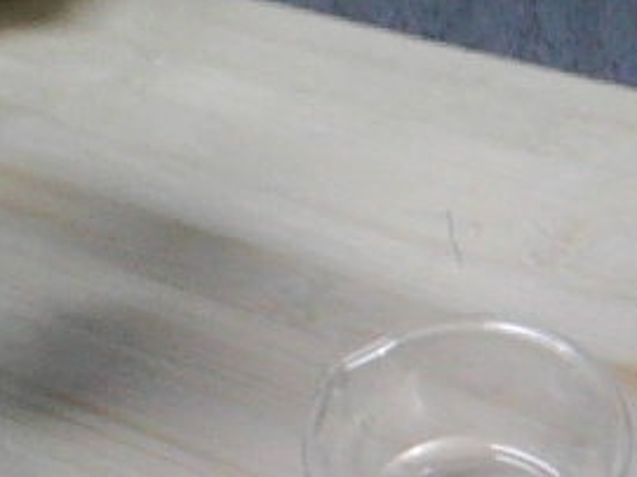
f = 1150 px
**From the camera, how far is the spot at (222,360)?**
about 10.6 in

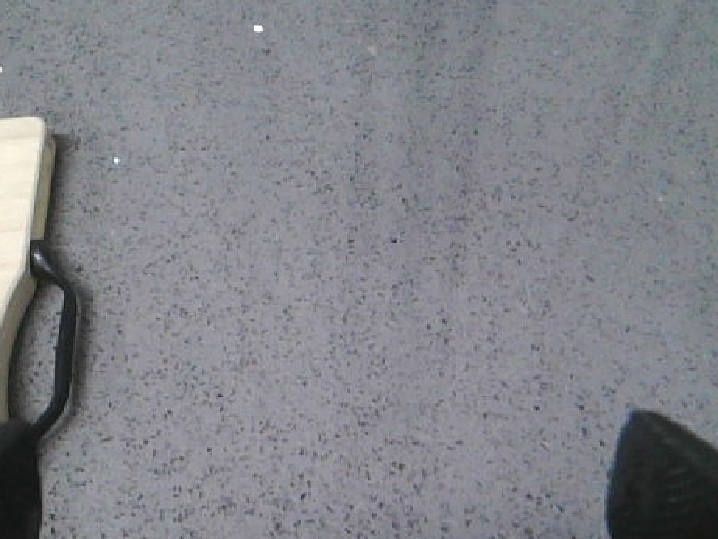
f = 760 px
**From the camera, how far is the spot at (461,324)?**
about 13.2 in

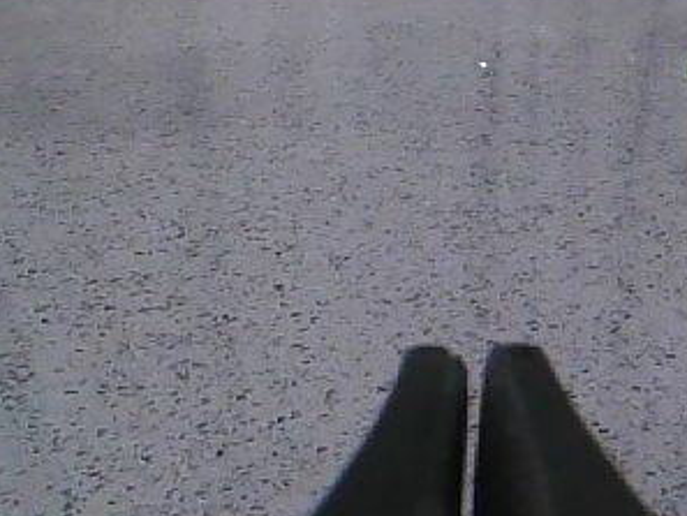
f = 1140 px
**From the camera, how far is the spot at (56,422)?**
about 11.8 in

